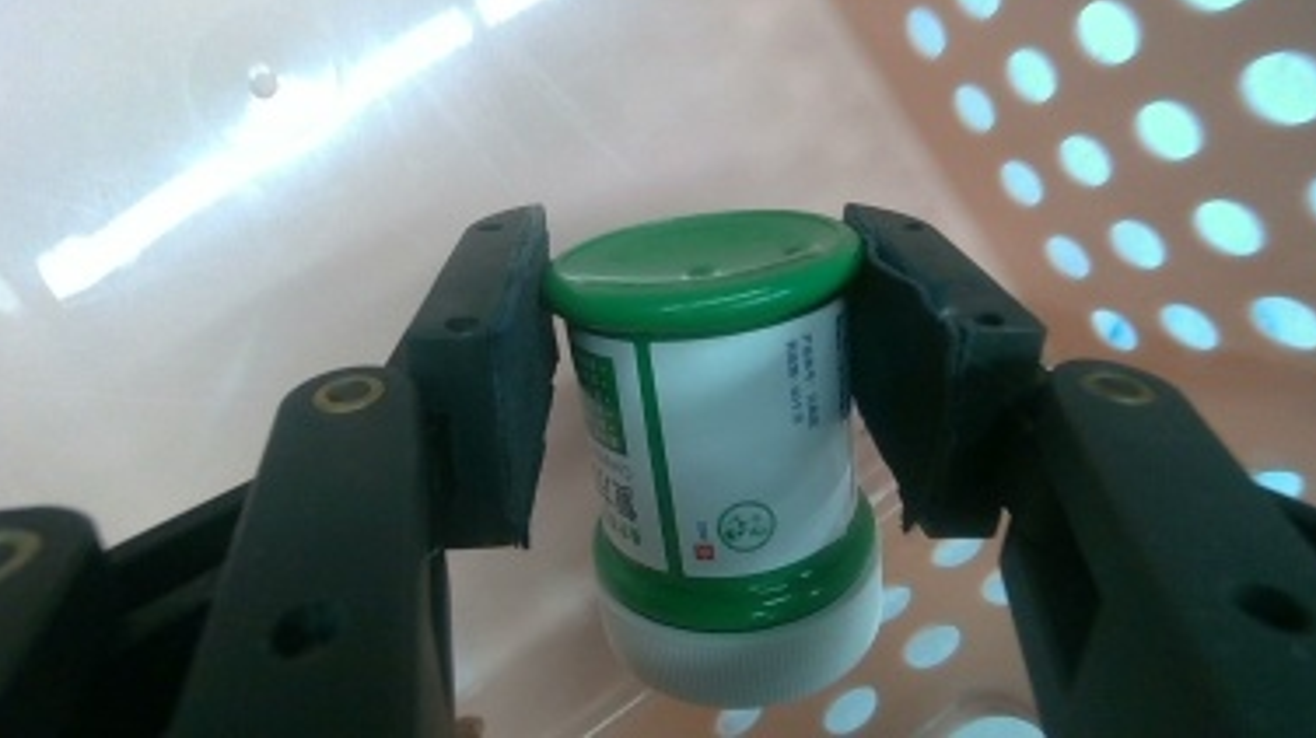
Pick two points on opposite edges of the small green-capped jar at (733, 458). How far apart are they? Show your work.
Real span ≈ 3.4 cm
Opposite edges: (596, 467), (851, 452)
Apparent span = √((851 − 596)² + (467 − 452)²) = 255 px
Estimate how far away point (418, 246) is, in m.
0.14
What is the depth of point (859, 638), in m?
0.10
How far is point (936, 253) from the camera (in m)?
0.10
